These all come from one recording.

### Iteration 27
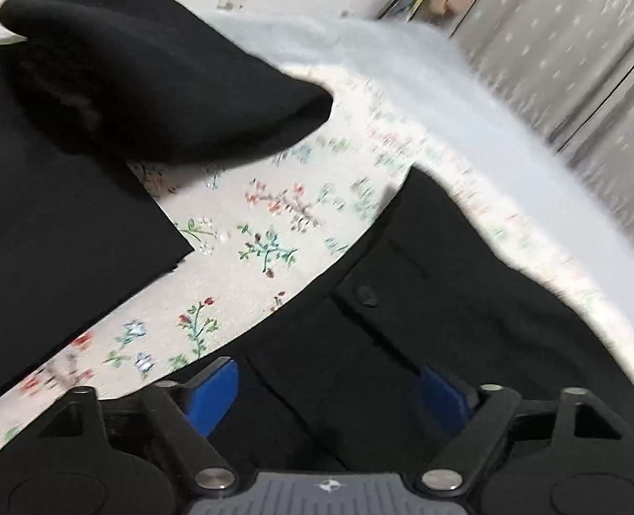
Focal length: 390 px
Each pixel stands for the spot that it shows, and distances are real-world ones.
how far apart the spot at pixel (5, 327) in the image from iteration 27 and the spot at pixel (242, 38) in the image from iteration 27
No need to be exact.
462 millimetres.

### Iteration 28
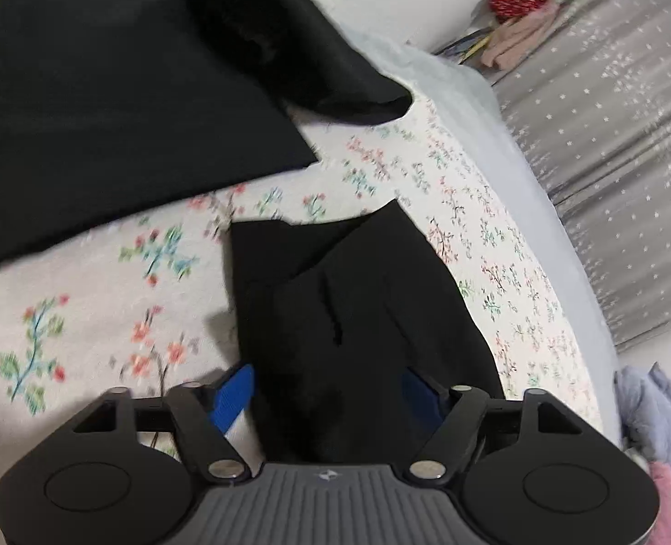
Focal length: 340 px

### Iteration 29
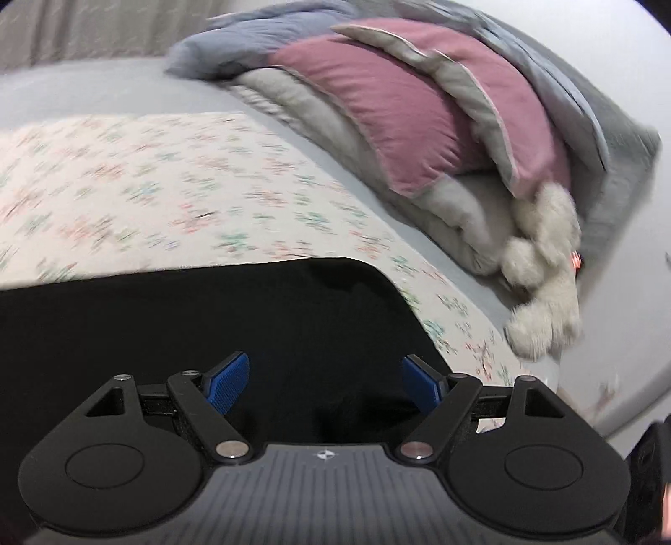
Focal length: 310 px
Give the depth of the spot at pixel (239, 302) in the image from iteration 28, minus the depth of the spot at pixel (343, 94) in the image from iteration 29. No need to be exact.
-312 millimetres.

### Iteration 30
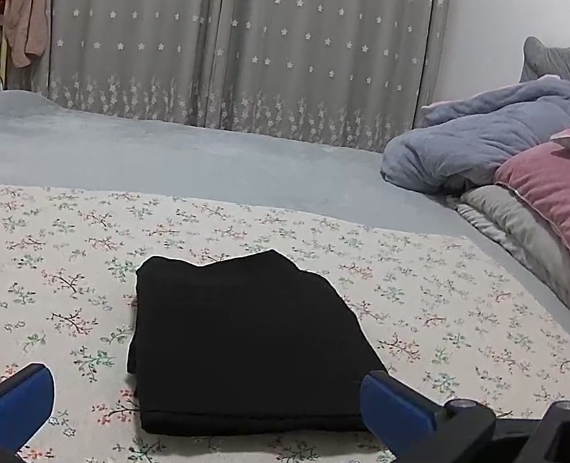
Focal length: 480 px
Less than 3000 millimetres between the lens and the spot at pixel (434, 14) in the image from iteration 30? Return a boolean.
True
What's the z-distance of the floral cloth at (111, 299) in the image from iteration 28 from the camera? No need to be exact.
133 millimetres.
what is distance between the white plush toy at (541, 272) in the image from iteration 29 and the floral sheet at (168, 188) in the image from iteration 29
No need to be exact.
503 millimetres.
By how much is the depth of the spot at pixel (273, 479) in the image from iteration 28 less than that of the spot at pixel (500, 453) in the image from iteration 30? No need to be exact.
26 millimetres.
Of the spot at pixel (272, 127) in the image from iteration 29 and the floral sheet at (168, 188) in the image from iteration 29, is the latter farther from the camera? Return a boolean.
False
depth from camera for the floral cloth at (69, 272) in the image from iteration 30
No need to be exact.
547 millimetres.
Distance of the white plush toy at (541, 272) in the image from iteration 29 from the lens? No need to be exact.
379 millimetres.
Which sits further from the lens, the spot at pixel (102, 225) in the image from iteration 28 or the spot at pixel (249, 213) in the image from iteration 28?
The spot at pixel (249, 213) in the image from iteration 28.
